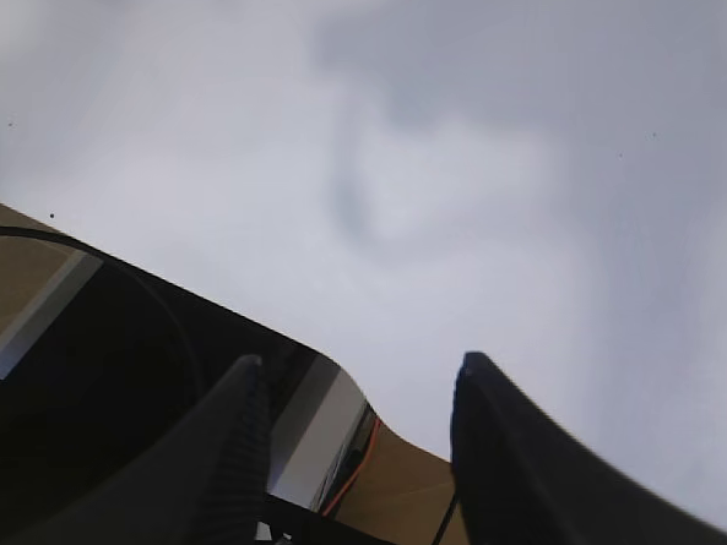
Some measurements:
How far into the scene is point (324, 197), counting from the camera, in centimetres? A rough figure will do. ~29 cm
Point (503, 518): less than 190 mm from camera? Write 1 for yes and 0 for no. 1
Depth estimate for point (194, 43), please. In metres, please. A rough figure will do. ~0.27 m
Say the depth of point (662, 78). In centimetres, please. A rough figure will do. ~25 cm
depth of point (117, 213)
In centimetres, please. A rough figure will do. ~30 cm
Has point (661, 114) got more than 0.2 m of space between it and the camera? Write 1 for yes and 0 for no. 1
